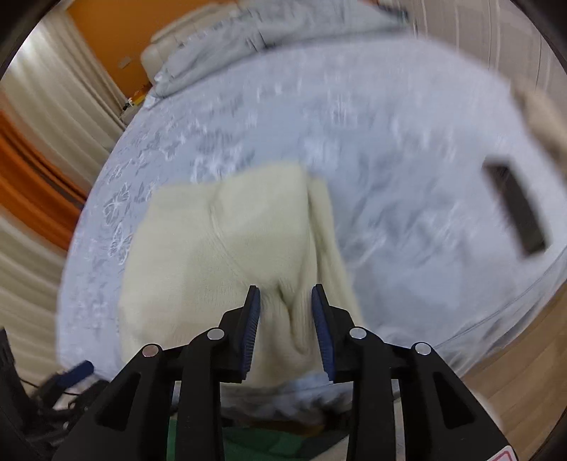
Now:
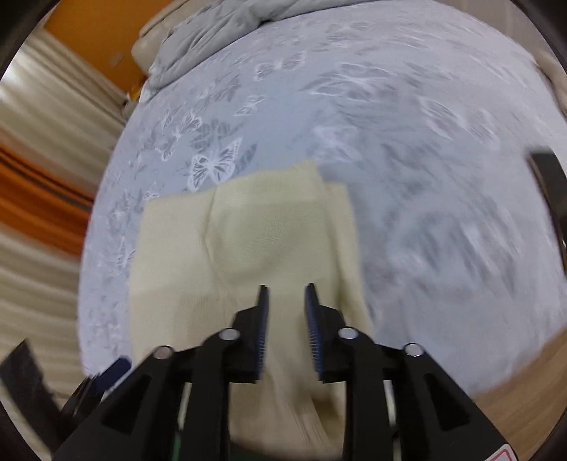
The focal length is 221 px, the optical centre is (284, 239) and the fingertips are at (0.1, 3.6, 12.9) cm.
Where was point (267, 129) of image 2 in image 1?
[264, 140]
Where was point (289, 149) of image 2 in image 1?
[282, 156]
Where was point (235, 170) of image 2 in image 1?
[235, 170]
